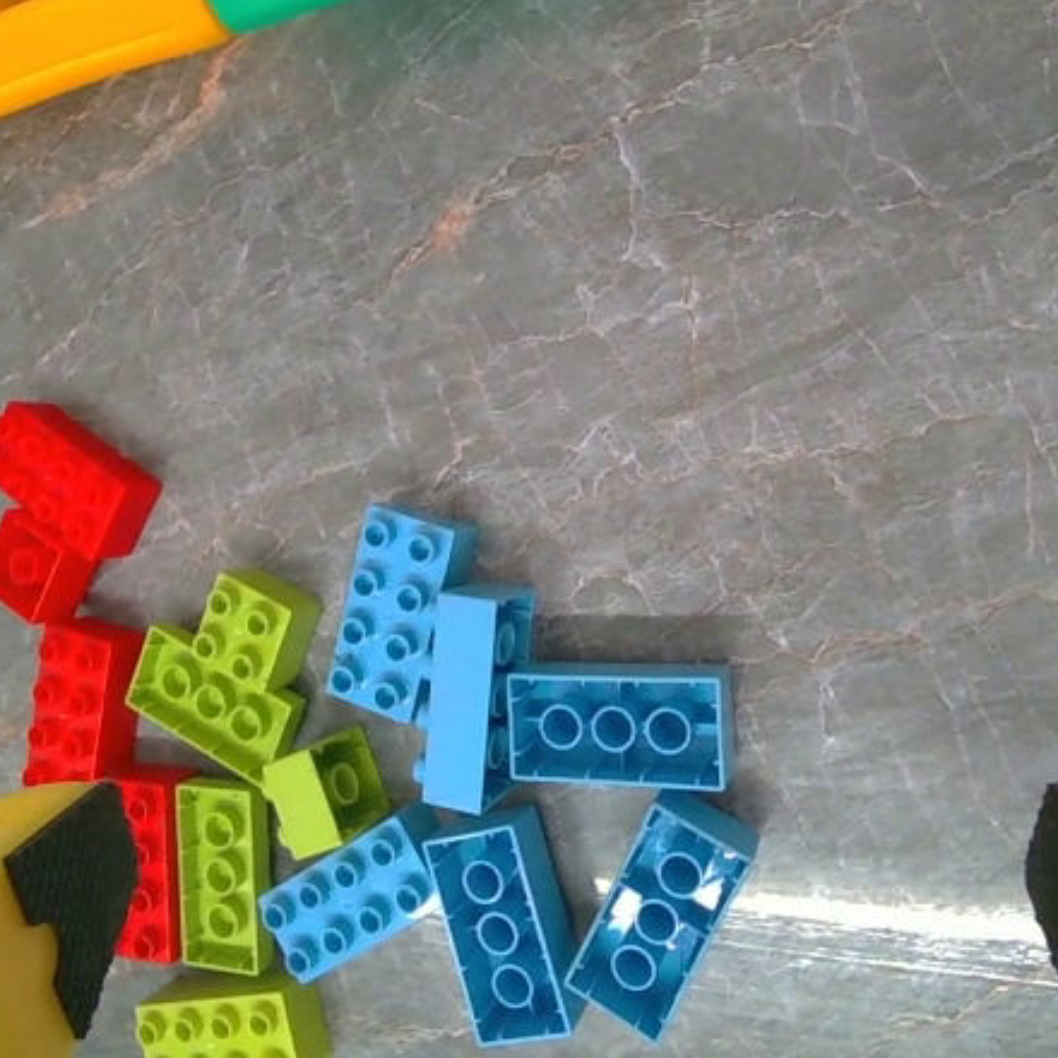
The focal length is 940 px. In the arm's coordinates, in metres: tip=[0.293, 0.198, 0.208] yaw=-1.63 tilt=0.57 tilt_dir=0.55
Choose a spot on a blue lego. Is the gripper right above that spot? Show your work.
Blue lego: pixel (494, 871)
Going straight down, the gripper lands at: (805, 599)
Error right in the picture ≈ -0.093 m
Error up in the picture ≈ -0.087 m
Picture right, in the arm's axes = (cos(yaw), sin(yaw)) = (cos(-1.63), sin(-1.63)) = (-0.059, -0.998)
Picture up, in the arm's axes = (-sin(yaw), cos(yaw)) = (0.998, -0.059)
Move = error right × picture right + error up × picture up = -0.093 × (-0.059, -0.998) + (-0.087) × (0.998, -0.059) = (-0.081, 0.098) m
Target = tip + move = (0.293, 0.198) + (-0.081, 0.098) = (0.212, 0.296) m
Length of the move = √((-0.081)² + 0.098²) = 0.127 m
Lined up (within 0.02 m)? 0.127 ≥ 0.02, so no
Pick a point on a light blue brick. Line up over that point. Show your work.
Light blue brick: pixel (412, 554)
Going straight down, the gripper lands at: (805, 599)
Error right in the picture ≈ -0.116 m
Error up in the picture ≈ 0.011 m
Picture right, in the arm's axes = (cos(yaw), sin(yaw)) = (cos(-1.63), sin(-1.63)) = (-0.059, -0.998)
Picture up, in the arm's axes = (-sin(yaw), cos(yaw)) = (0.998, -0.059)
Move = error right × picture right + error up × picture up = -0.116 × (-0.059, -0.998) + 0.011 × (0.998, -0.059) = (0.018, 0.115) m
Target = tip + move = (0.293, 0.198) + (0.018, 0.115) = (0.311, 0.313) m
Length of the move = √(0.018² + 0.115²) = 0.116 m
Lined up before the move (within 0.02 m)? 0.116 ≥ 0.02, so no
